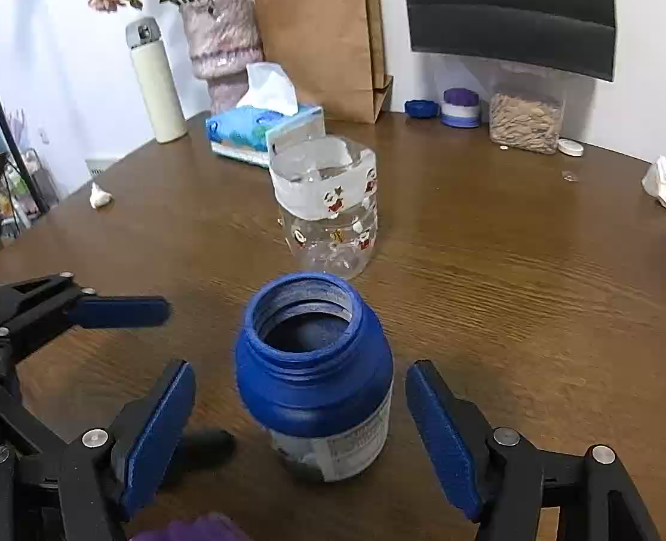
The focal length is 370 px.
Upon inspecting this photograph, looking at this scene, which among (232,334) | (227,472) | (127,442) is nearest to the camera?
(127,442)

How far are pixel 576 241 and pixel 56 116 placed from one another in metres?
1.583

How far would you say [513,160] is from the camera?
0.399m

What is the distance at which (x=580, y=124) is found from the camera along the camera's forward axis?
0.430 m

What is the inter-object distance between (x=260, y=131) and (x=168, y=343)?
270mm

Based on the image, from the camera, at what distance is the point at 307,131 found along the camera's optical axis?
43.8 cm

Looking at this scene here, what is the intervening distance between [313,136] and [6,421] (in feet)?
1.454

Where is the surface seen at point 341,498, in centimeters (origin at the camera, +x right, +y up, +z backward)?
(0.6, -11.3, -15.8)

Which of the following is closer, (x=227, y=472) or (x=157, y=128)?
(x=227, y=472)

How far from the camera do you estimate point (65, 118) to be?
1.004 metres

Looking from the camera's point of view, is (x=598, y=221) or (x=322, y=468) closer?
(x=322, y=468)

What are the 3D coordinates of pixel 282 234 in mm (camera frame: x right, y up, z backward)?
(-45, 32, -324)

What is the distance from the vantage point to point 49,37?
2.492 feet

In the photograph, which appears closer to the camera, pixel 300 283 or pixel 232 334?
pixel 300 283

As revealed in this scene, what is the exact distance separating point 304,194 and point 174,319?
0.139 meters

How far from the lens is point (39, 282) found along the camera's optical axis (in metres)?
0.154

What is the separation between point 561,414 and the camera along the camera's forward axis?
172 millimetres

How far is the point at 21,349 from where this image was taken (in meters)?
0.120

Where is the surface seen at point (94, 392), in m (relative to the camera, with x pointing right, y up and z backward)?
(-0.168, -0.088, -0.211)

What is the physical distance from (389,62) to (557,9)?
30.3cm

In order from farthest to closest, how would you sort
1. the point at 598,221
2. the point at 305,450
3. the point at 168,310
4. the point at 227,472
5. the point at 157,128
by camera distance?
the point at 157,128
the point at 598,221
the point at 168,310
the point at 227,472
the point at 305,450

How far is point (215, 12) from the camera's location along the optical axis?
1.492 feet

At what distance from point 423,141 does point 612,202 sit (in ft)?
0.834
